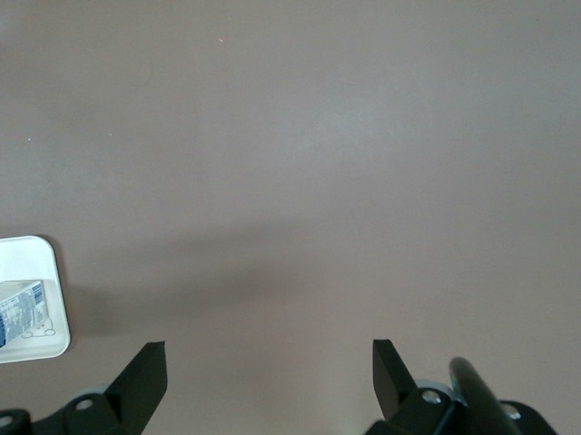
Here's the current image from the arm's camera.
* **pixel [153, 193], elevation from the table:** 0.0 cm
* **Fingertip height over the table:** 44.2 cm
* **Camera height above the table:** 59.7 cm
